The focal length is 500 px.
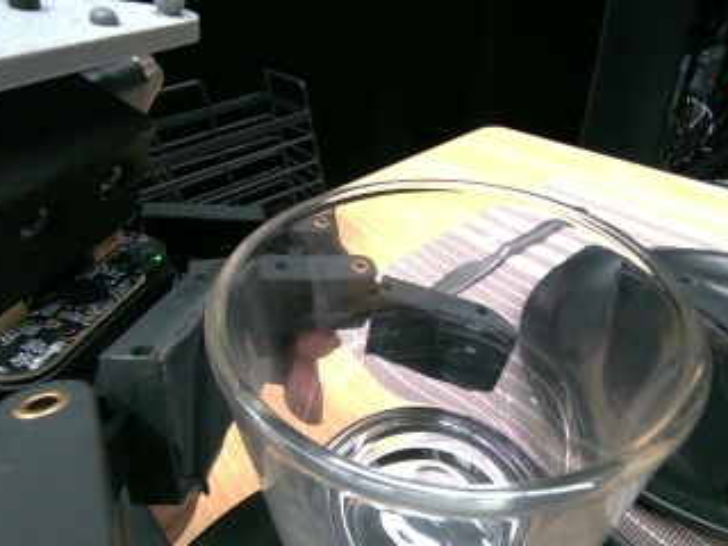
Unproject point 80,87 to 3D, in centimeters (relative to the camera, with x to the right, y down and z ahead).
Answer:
(-5.7, -3.8, 10.3)

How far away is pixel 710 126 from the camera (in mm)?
1494

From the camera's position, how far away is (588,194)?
46.2cm

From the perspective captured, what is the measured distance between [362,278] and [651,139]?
153.2 centimetres

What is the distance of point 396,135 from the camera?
4.367 feet

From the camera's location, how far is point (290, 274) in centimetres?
9.9

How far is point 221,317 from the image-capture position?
7.5 centimetres

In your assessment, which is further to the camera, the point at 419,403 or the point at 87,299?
the point at 419,403

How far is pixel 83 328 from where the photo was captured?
4.07 inches

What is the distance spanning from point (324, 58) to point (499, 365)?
1.107 metres

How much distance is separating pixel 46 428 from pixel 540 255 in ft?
0.297

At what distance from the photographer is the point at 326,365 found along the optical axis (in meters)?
0.122

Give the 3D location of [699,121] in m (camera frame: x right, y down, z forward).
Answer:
(1.058, -0.477, 1.487)

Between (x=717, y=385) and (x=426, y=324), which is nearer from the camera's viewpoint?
(x=717, y=385)

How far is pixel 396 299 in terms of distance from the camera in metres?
0.121

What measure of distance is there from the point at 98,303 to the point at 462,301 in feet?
0.266

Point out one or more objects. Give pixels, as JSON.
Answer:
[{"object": "glass", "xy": [447, 342]}]
